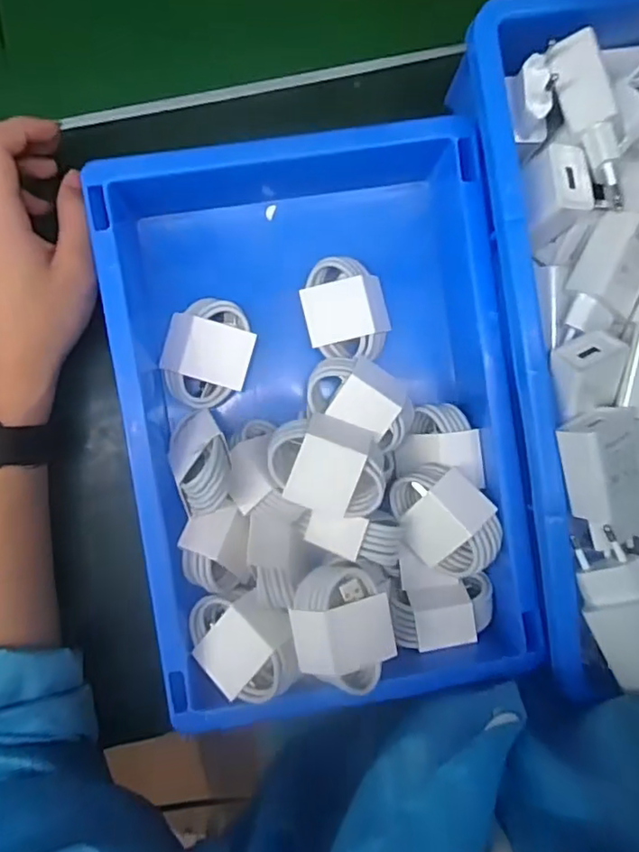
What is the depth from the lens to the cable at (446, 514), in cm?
33.6
